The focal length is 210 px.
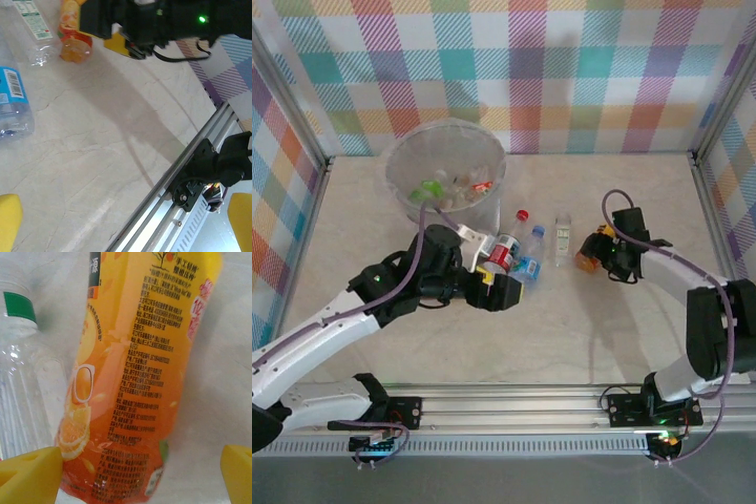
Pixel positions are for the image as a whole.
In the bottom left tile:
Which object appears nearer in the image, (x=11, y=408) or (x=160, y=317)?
(x=160, y=317)

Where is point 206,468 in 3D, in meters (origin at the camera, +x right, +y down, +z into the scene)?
(0.051, 0.058, 0.127)

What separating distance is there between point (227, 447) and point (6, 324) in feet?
0.495

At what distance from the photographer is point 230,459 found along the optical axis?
0.082 metres

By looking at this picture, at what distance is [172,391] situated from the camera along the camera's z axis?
0.300ft

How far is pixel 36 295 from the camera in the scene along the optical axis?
18.6 cm

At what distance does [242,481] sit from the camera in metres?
0.073

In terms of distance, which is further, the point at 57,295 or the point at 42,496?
the point at 57,295

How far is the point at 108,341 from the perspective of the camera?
8.3cm

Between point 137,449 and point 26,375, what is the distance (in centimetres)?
9.1

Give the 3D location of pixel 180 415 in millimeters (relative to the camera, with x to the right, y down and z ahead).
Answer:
(36, 25, 133)

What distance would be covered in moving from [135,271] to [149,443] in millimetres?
70

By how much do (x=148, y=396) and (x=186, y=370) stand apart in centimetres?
5.3

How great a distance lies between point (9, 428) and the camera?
0.121m

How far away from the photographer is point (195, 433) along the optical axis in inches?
5.09

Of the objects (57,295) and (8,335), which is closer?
(8,335)

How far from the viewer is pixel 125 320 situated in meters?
0.080

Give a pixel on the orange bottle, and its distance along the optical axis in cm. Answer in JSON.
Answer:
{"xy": [140, 372], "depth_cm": 8.3}

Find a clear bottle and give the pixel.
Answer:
(9,372)
